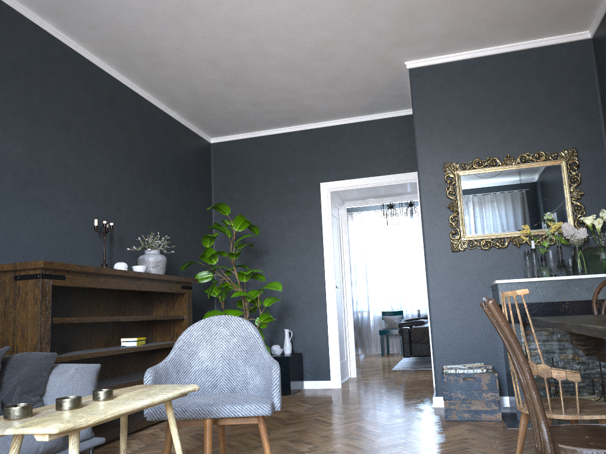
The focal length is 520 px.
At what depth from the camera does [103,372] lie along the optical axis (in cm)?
408

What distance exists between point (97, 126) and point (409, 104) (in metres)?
3.19

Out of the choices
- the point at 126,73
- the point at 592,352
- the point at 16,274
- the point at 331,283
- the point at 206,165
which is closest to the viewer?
the point at 592,352

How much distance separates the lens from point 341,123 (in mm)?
6043

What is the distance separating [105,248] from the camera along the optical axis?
408 centimetres

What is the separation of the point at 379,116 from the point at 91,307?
3.66 m

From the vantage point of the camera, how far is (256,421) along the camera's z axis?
251 cm

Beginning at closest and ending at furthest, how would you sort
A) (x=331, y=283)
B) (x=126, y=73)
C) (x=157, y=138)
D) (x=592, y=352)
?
(x=592, y=352) → (x=126, y=73) → (x=157, y=138) → (x=331, y=283)

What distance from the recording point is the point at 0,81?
341 cm

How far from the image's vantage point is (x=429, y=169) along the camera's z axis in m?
4.57

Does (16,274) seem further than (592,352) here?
Yes

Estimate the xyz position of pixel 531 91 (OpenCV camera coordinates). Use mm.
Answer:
(1923, -1211, 4423)

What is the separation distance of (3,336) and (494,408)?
10.4 ft

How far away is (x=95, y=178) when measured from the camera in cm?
426

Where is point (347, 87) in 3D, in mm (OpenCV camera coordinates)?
(436, -1466, 5185)

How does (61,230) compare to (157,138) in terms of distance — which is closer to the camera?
(61,230)

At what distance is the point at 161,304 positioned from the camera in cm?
481

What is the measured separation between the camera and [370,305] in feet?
33.5

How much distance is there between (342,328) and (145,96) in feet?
11.3

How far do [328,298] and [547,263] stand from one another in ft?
7.95

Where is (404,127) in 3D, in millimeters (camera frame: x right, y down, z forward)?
(1130, -1203, 5841)

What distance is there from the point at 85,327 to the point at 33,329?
0.94m
